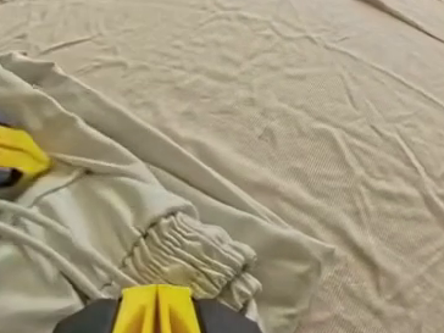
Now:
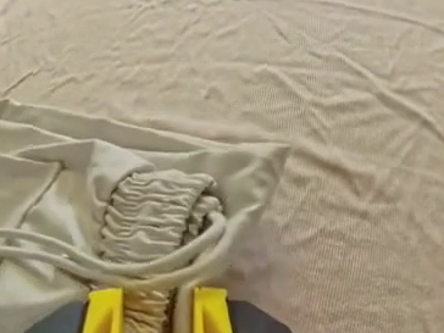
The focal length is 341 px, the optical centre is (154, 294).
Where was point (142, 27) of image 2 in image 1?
[210, 35]
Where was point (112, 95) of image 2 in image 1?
[161, 97]
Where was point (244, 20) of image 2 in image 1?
[316, 67]
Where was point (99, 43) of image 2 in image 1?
[161, 35]
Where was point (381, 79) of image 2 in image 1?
[430, 180]
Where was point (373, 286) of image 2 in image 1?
out of view
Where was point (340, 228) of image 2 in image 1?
[353, 320]
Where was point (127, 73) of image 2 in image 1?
[182, 79]
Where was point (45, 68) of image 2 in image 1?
[96, 41]
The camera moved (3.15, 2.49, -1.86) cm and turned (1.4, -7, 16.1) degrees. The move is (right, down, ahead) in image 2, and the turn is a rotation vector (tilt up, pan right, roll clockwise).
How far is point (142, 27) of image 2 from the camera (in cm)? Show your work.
Match in image 1: (210, 35)
Lens distortion: too large to triangulate
Depth ≈ 31.5 cm
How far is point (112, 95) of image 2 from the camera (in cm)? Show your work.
Match in image 1: (161, 97)
Lens distortion: too large to triangulate
Depth ≈ 29.4 cm
